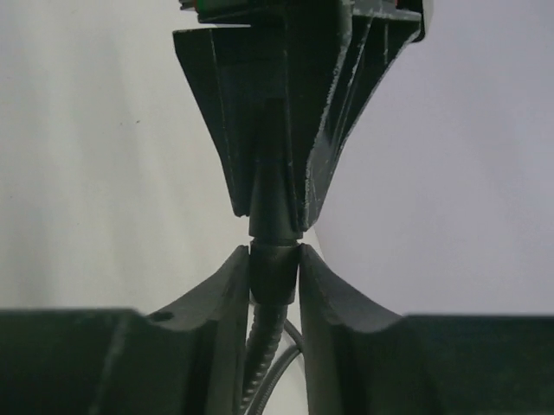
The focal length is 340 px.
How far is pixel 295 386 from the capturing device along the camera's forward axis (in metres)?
0.474

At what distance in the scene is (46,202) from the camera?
26.4 cm

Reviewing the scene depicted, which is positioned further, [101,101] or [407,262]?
[407,262]

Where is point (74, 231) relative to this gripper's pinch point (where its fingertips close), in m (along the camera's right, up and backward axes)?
(-0.166, 0.002, -0.125)

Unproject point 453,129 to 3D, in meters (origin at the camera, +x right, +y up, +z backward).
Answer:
(0.323, 0.153, -0.619)

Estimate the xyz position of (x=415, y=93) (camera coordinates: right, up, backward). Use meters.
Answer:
(0.266, 0.230, -0.652)

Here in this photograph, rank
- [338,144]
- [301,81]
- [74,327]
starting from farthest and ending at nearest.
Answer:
[338,144] > [301,81] > [74,327]

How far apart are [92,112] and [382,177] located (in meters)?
0.527

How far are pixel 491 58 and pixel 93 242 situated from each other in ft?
2.242

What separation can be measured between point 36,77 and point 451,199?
631mm

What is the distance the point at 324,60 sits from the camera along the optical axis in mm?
104

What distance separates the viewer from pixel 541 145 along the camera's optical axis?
55.5 cm

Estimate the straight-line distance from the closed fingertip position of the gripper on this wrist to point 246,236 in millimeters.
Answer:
356

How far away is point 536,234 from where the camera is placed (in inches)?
21.94

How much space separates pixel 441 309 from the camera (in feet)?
2.051

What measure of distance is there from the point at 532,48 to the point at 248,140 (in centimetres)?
65.8

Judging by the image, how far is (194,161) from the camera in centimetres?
45.5

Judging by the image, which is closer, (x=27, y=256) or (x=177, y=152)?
(x=27, y=256)

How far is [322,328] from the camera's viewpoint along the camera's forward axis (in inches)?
2.82

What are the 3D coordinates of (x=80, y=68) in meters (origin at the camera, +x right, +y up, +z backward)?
(-0.202, 0.146, -0.341)

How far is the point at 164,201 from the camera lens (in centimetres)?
37.9

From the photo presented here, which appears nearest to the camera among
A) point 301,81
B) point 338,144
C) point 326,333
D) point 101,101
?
point 326,333

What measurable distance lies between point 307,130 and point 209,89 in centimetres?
4.4

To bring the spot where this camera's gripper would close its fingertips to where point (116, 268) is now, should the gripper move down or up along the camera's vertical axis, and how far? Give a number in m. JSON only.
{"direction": "down", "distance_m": 0.032}

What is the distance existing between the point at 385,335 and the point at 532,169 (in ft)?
2.201

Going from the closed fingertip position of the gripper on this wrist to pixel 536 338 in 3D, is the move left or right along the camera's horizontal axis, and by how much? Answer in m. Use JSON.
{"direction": "right", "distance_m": 0.027}
